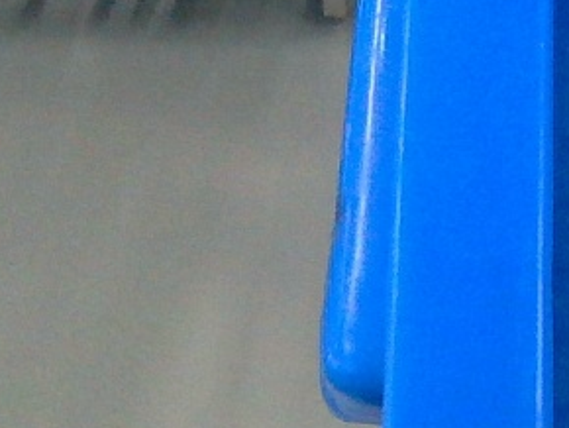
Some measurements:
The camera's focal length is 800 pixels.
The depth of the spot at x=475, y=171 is 7.3 cm.
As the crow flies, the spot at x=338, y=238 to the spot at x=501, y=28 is 2.7 cm.
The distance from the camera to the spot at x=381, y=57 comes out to 8.0 cm.
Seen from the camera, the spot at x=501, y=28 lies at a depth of 7.7 cm.
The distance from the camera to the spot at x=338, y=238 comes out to 8.5 cm.
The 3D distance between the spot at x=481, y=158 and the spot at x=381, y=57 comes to 1.5 cm.
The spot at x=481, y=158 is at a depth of 7.3 cm.
